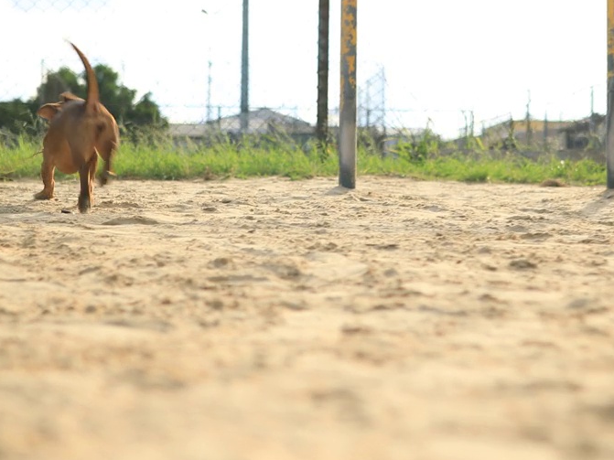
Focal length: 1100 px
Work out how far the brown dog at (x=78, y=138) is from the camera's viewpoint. 3.74 metres
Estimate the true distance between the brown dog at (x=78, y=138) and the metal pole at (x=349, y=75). 1.47 metres
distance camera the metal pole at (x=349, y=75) 4.82 metres
